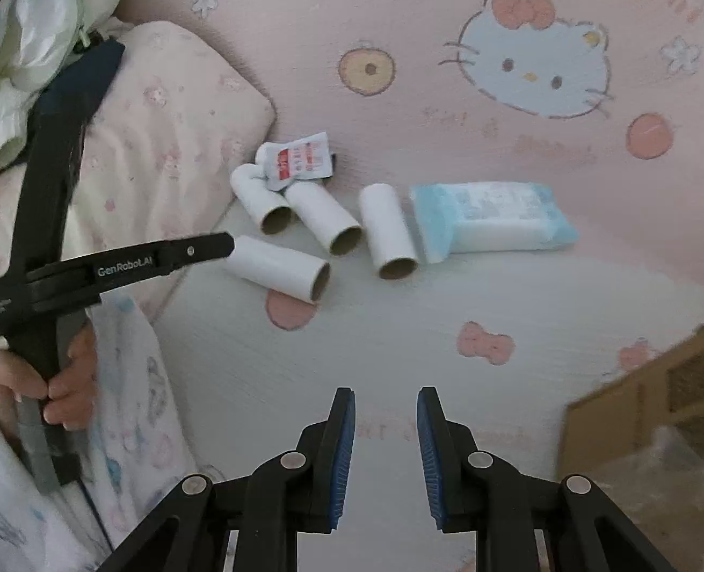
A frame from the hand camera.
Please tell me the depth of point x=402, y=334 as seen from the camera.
That's 0.301m.

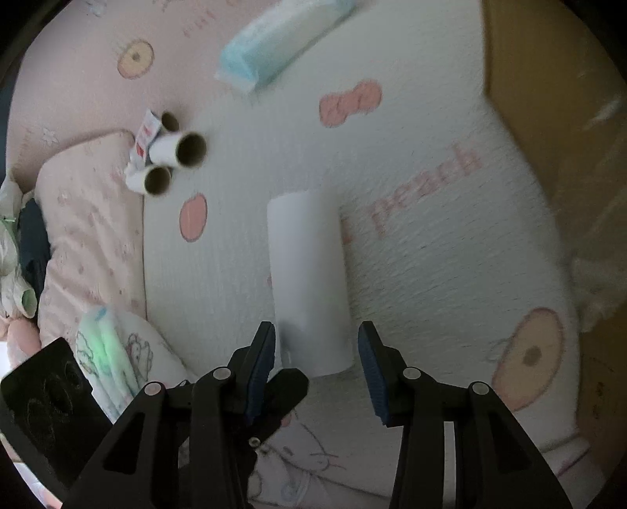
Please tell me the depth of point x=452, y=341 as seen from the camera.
That's 0.113m.

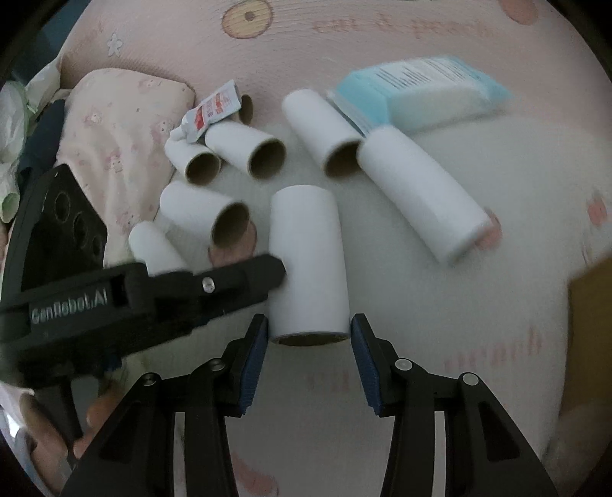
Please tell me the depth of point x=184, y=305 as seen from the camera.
That's 0.084m.

